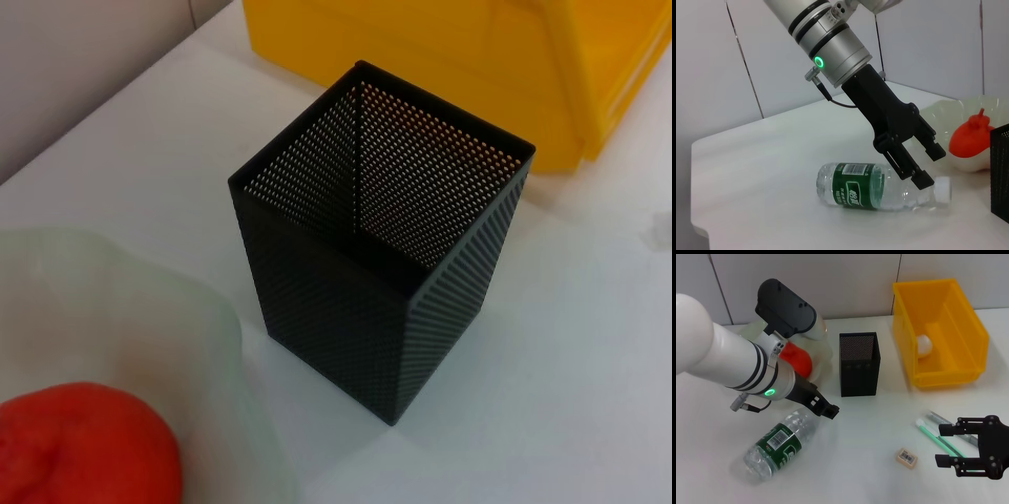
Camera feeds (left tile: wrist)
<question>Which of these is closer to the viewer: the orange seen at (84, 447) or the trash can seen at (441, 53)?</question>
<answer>The orange is closest.</answer>
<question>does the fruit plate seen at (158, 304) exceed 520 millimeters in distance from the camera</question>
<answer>No</answer>
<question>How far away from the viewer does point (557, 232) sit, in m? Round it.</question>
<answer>About 0.32 meters from the camera.</answer>
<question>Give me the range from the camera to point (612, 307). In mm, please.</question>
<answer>Point (612, 307) sits about 296 millimeters away.</answer>
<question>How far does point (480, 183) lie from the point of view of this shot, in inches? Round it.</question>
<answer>9 inches or so.</answer>
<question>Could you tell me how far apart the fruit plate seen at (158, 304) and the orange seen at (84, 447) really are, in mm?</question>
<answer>Somewhere around 64 millimeters.</answer>
